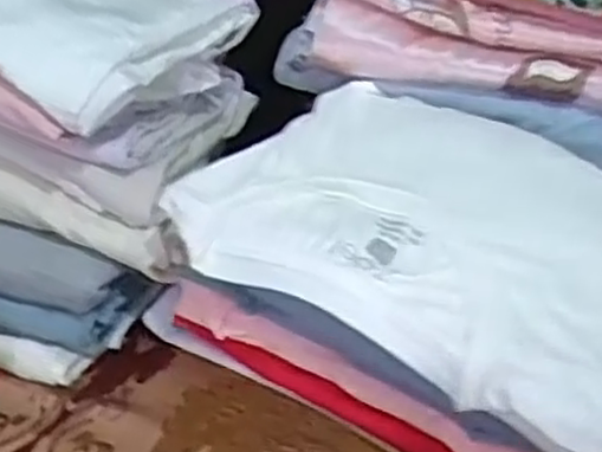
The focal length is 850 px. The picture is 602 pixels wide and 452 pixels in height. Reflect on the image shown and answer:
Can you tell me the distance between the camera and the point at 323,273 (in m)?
0.454

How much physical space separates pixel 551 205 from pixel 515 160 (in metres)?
0.044

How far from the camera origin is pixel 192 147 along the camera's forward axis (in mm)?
612

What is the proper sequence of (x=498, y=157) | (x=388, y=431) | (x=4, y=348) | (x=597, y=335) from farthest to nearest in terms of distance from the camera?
(x=4, y=348) → (x=498, y=157) → (x=388, y=431) → (x=597, y=335)

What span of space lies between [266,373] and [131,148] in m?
0.171

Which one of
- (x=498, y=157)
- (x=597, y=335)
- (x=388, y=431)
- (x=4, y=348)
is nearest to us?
(x=597, y=335)

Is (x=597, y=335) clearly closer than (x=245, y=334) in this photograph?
Yes

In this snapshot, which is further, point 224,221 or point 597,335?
point 224,221

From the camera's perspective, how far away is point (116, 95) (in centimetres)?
51.8

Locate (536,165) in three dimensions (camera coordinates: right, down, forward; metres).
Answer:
(0.145, -0.038, 0.511)

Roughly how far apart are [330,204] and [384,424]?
0.126 metres

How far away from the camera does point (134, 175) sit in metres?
0.563

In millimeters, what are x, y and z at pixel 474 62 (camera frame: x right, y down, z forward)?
(118, -112, 571)

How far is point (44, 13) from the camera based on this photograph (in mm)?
537

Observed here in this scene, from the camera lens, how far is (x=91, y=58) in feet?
1.701

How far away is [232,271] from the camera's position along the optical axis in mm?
476

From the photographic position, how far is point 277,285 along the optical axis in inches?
18.18

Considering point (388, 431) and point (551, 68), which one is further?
point (551, 68)

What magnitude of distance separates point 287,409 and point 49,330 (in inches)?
6.65

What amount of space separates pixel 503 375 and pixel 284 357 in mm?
146

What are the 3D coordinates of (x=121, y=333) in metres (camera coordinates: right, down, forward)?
(-0.122, 0.073, 0.600)

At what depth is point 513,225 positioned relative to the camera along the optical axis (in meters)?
0.467

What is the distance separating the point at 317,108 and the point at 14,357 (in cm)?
25.1
